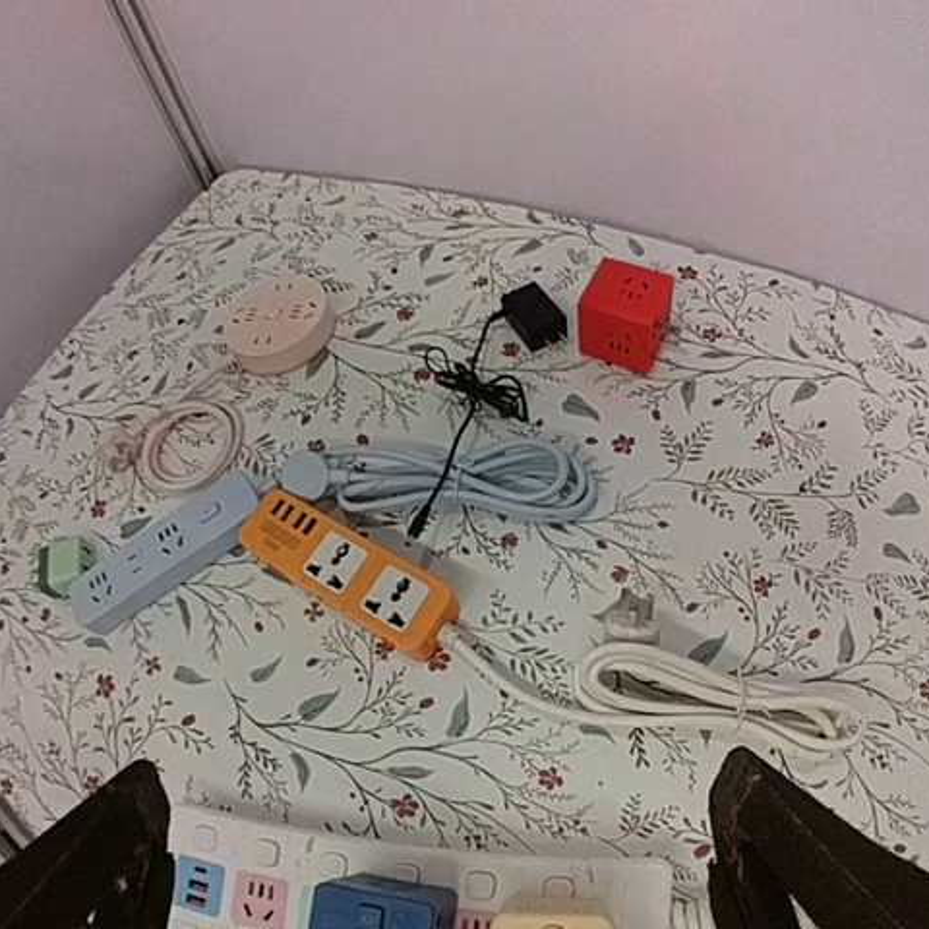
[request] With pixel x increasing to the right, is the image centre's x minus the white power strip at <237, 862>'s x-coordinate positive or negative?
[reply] positive
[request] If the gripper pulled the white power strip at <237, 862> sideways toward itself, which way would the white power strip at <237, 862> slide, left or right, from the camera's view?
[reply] right
